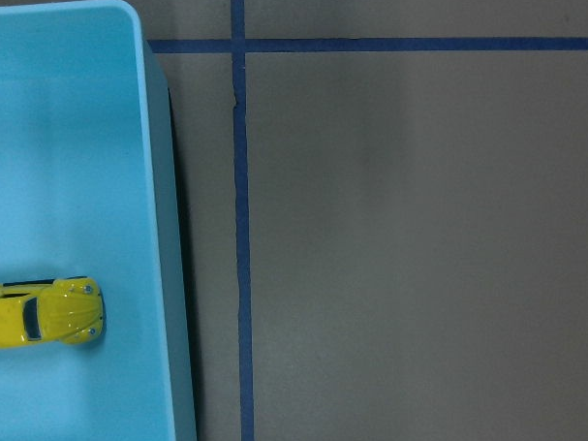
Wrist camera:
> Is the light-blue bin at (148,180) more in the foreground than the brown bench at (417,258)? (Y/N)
Y
